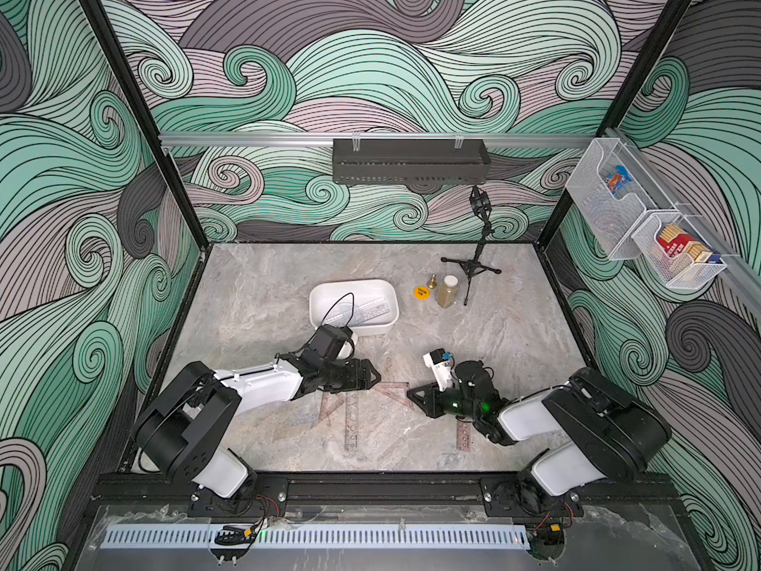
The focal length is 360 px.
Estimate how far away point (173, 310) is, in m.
1.090
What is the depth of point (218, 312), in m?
1.056
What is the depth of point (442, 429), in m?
0.845
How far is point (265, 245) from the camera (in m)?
1.234
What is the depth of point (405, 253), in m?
1.215
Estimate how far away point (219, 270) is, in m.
1.163
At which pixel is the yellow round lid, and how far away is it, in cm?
(420, 292), 109.9 cm
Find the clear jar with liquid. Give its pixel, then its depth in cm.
(447, 293), 100.5 cm
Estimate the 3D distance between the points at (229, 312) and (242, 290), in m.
0.088
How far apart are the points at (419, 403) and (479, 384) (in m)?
0.193
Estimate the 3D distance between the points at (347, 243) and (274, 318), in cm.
37.2
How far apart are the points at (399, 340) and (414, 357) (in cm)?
6.4
